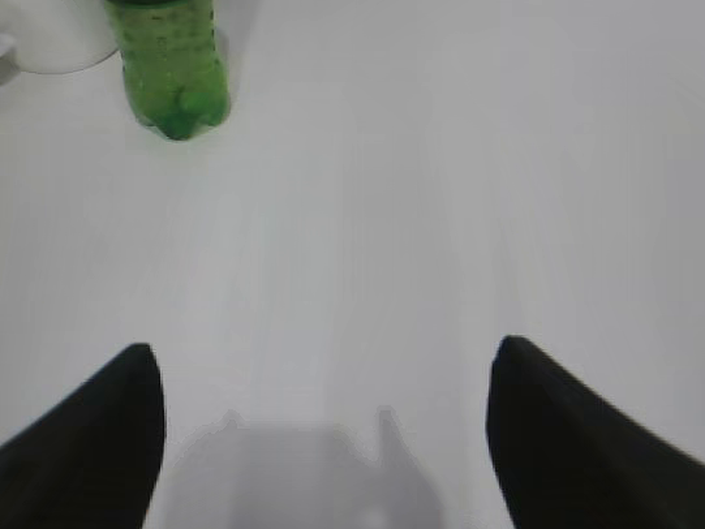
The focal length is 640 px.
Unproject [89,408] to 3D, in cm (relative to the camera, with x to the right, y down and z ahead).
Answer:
(-3.8, 2.1, 9.3)

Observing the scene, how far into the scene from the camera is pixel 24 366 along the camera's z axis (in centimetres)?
26.5

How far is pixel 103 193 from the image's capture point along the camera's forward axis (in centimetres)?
32.1

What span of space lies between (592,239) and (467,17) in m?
0.19

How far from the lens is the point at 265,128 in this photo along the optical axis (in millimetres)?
353

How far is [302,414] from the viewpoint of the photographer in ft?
0.85

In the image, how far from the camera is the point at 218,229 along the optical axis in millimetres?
310

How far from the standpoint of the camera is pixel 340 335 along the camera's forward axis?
0.917 ft

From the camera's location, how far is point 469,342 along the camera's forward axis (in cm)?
28.0

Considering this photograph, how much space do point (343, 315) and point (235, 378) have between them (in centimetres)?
5.5

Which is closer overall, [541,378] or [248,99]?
[541,378]

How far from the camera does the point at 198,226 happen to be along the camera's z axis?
31.1 cm

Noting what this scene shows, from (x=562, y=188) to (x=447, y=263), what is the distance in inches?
3.14

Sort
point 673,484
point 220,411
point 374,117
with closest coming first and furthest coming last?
point 673,484 → point 220,411 → point 374,117

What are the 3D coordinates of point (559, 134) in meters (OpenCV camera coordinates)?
(0.114, -0.072, 0.357)

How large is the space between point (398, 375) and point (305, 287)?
60 millimetres

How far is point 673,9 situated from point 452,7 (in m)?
0.14

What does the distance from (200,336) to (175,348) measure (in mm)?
11

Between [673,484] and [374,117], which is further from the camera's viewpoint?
[374,117]

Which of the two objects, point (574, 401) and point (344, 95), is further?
point (344, 95)

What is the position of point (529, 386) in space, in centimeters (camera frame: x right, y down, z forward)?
(2.7, 1.9, 10.0)

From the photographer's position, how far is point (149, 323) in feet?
0.91

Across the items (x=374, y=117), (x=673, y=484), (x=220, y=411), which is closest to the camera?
(x=673, y=484)
